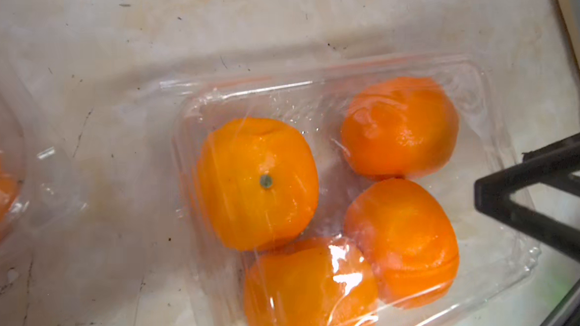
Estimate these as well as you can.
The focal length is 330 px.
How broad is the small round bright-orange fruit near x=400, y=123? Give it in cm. 7.6 cm
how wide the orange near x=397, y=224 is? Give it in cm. 5.5 cm
